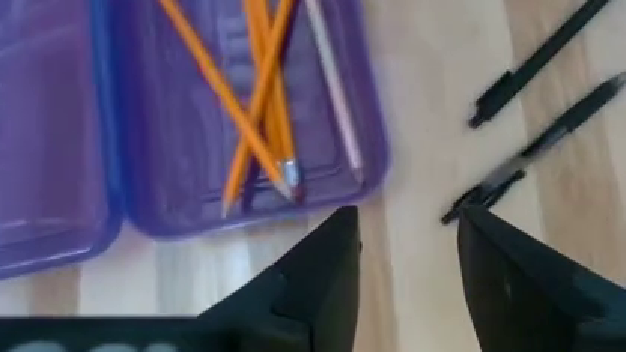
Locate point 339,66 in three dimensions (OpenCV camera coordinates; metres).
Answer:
(0.016, -0.066, 0.291)

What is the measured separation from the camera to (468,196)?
26.9 centimetres

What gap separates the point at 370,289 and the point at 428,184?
2.63 inches

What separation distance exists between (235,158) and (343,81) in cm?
7.7

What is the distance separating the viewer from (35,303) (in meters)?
0.29

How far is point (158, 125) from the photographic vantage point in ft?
0.98

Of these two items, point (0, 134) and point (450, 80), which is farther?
point (0, 134)

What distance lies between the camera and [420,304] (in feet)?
0.87

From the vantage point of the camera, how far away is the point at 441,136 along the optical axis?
279 millimetres

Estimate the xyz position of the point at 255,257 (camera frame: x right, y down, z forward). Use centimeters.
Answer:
(-3.1, 4.5, 28.2)

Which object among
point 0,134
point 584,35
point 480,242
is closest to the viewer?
point 480,242

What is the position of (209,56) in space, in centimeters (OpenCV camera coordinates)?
(-6.1, -7.2, 29.6)

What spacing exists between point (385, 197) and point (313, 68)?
89 millimetres

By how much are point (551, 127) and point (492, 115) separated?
35 mm

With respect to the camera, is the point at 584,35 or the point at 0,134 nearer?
the point at 584,35

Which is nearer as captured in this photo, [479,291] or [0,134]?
[479,291]

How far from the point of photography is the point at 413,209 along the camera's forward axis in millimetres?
274

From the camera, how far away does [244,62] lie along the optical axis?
30.0 centimetres

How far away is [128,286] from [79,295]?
2.8 centimetres

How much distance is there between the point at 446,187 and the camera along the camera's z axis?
0.27 metres

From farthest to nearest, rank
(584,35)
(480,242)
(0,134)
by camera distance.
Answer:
(0,134) > (584,35) > (480,242)

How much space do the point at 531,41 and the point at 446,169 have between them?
0.318 feet

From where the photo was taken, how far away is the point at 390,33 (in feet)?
0.96
